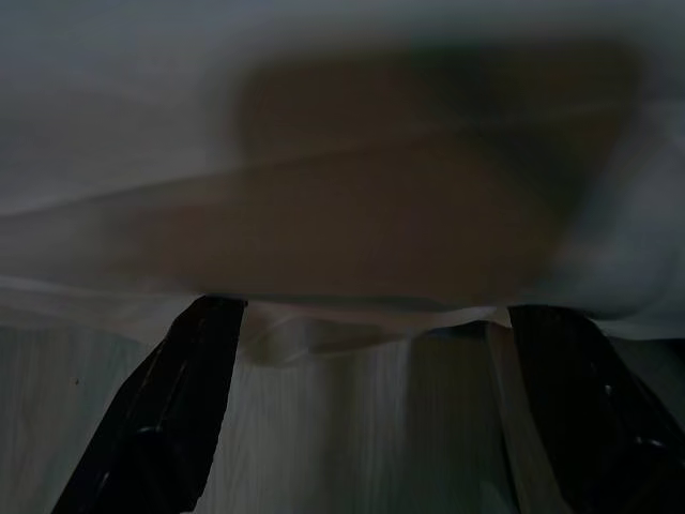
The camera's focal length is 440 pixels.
Which one is more distant from the lens: the surface at <404, 440> or the surface at <167, 393>?

the surface at <404, 440>

Compared to the surface at <339, 25>, how much farther from the lens is the surface at <404, 393>? Report lengths in mm. No need to be exact.

400 millimetres

What's the range from the camera to the surface at <406, 42>? Report lengths in mm. No need to be exact.

82 millimetres

